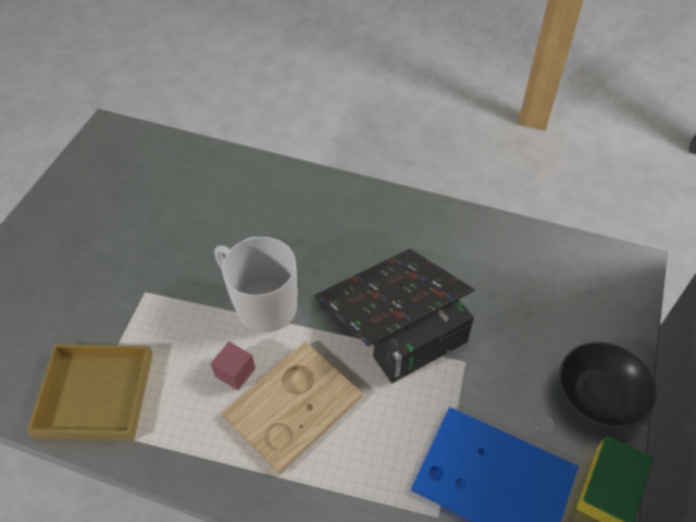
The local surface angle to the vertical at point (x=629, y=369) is 44°.
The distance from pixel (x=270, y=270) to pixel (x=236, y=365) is 17 centimetres.
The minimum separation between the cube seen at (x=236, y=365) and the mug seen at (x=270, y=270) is 4 centimetres.
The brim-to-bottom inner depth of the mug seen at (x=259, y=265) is 10 centimetres.
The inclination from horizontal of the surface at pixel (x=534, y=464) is 0°.
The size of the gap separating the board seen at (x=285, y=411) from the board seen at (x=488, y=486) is 11 centimetres.
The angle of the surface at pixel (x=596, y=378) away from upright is 90°.
